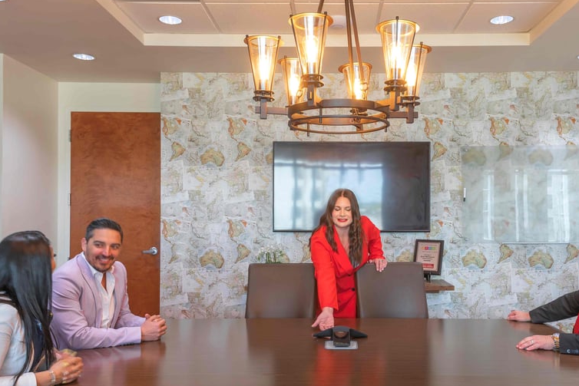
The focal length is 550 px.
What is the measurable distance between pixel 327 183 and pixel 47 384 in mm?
3364

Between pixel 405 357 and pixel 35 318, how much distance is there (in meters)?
1.17

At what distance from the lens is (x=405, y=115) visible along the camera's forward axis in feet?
7.44

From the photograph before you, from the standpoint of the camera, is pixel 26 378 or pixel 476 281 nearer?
pixel 26 378

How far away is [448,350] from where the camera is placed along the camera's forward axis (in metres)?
2.00

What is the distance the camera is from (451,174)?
464cm

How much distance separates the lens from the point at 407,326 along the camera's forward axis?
248cm

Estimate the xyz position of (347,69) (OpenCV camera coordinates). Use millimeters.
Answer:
(247, -520, 2332)

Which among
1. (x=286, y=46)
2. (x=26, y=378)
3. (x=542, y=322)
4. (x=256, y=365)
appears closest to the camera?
(x=26, y=378)

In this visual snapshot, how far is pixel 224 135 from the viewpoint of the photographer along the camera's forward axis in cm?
479

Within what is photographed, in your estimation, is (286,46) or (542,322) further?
(286,46)

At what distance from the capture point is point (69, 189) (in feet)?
17.2

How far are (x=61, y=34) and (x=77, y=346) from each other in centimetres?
256

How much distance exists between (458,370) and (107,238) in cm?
144

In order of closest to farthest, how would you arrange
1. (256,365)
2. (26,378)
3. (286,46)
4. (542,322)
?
1. (26,378)
2. (256,365)
3. (542,322)
4. (286,46)

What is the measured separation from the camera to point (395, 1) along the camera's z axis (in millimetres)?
3441

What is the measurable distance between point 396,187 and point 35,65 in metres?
3.15

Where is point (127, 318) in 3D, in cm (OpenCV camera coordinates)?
(-71, 55, 246)

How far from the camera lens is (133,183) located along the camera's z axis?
5.15 m

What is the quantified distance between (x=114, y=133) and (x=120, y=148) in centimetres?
15

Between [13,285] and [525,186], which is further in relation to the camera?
[525,186]

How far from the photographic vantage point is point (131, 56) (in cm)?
441

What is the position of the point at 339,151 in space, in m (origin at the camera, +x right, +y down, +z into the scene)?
(0.43, -0.35, 4.70)
